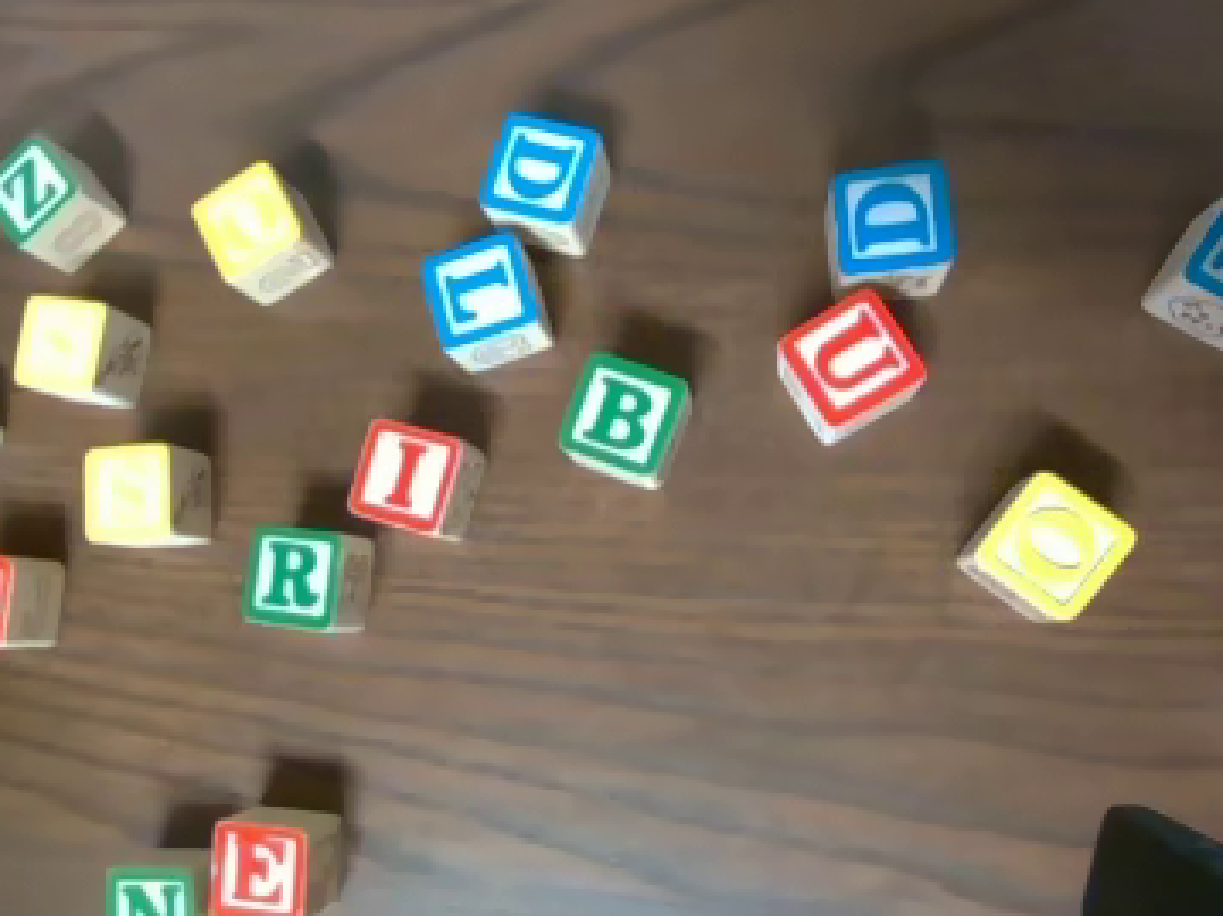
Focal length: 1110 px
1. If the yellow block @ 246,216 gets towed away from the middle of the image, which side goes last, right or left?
right
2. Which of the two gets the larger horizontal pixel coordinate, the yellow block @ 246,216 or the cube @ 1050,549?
the cube
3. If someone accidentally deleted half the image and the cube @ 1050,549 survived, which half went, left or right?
left
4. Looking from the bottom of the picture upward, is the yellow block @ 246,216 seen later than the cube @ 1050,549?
yes
